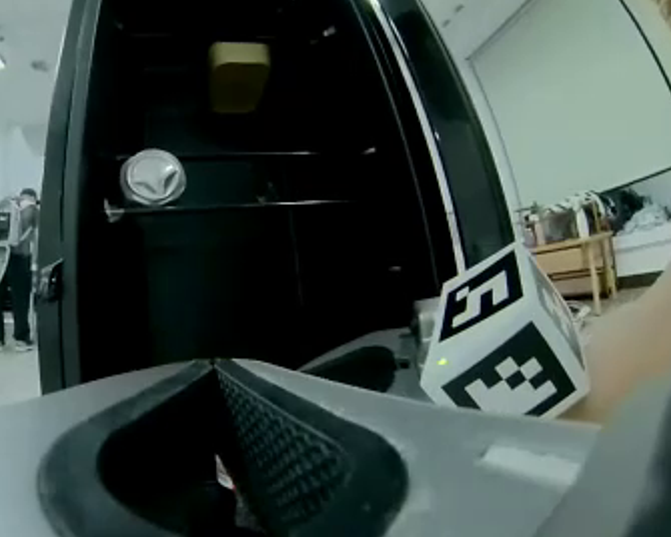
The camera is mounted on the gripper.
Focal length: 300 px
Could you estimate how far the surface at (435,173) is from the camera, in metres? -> ~0.325 m
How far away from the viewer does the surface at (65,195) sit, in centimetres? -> ~16.9 cm
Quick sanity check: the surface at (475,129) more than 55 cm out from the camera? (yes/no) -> no
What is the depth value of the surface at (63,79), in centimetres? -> ~16.6 cm
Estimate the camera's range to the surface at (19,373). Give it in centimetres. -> ~126.9 cm
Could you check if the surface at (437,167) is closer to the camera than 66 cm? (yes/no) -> yes
